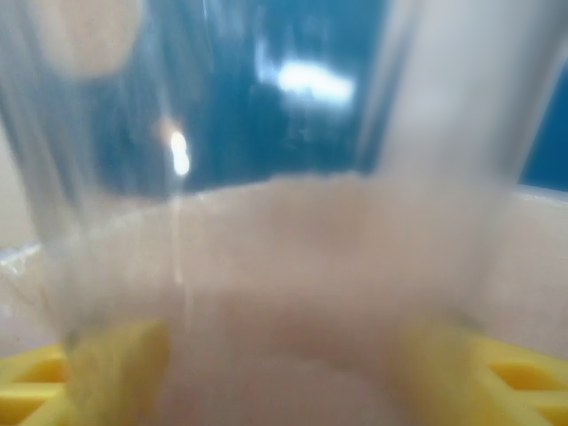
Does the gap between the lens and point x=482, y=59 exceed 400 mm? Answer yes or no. No.
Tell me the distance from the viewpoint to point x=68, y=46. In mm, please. About 334 mm.
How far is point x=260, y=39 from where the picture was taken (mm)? About 296 mm.
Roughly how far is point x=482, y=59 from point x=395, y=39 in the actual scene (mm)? About 69 mm.
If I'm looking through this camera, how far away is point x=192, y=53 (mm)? About 314 mm.
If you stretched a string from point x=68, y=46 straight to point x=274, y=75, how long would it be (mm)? About 205 mm.
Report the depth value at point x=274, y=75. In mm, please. About 312 mm.
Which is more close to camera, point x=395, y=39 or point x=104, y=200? Point x=395, y=39.
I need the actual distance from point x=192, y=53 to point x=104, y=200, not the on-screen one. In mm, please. About 224 mm.
